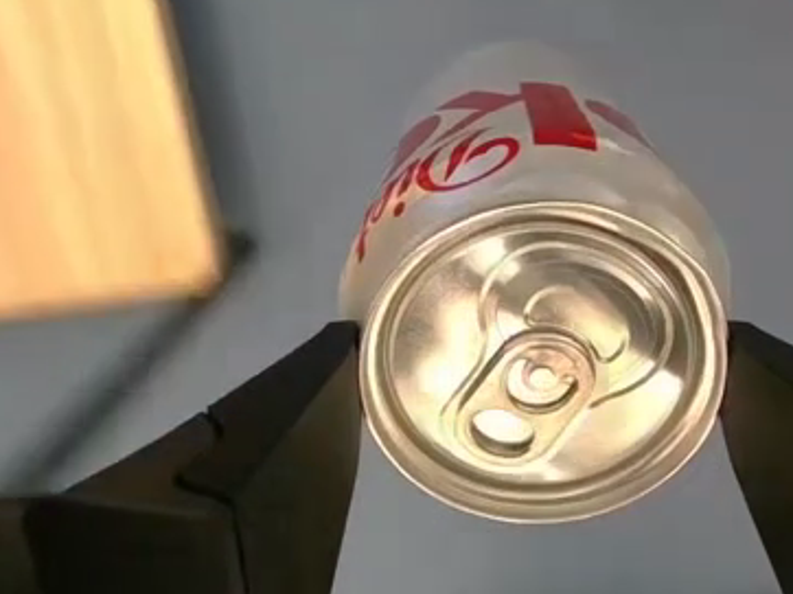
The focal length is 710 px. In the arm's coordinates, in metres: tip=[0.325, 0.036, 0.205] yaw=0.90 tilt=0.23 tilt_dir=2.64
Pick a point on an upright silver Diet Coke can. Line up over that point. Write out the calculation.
Upright silver Diet Coke can: at (539, 347)
Spot straight below the gripper: (541, 356)
Offset right in the picture ≈ -0.001 m
Offset up in the picture ≈ 0.004 m
Picture right, in the arm's axes = (cos(yaw), sin(yaw)) = (cos(0.90), sin(0.90)) = (0.622, 0.783)
Picture up, in the arm's axes = (-sin(yaw), cos(yaw)) = (-0.783, 0.622)
Move = offset right × picture right + offset up × picture up = -0.001 × (0.622, 0.783) + 0.004 × (-0.783, 0.622) = (-0.004, 0.002) m
Goal = tip + move = (0.325, 0.036) + (-0.004, 0.002) = (0.321, 0.038) m
Distance to move = √((-0.004)² + 0.002²) = 0.004 m
Already lined up (within 0.02 m)? 0.004 < 0.02, so yes
